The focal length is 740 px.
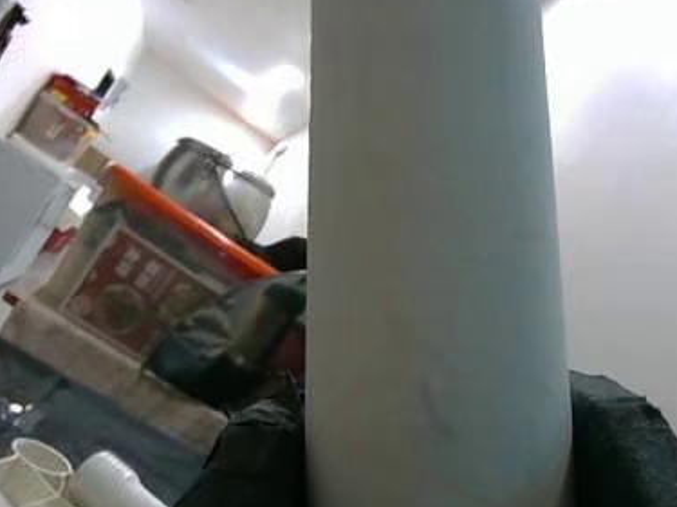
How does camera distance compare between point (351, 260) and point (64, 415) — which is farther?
point (64, 415)

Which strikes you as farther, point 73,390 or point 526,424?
point 73,390

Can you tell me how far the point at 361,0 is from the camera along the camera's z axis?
0.282 ft

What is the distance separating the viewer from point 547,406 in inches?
2.90

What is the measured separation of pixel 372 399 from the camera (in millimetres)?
72

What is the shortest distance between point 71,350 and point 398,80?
1330mm

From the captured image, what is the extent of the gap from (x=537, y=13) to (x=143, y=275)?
4.338ft

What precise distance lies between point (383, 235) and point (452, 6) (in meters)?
0.028

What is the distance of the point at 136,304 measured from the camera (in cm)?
135.9

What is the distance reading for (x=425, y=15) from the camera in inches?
3.26

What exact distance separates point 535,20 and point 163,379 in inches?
51.95

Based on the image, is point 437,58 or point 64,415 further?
point 64,415

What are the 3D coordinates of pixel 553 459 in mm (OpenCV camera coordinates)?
(22, 21, 72)

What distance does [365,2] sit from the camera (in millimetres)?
86

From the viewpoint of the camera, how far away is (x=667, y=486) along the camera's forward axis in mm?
63

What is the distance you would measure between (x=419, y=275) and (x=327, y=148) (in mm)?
20

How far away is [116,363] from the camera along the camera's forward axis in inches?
52.08

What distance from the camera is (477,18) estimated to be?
0.084 meters

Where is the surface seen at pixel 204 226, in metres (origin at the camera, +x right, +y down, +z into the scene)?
(-0.245, -0.047, 1.374)

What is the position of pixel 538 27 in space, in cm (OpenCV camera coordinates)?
(2.5, -2.8, 9.2)

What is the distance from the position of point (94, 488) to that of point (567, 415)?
0.601 m
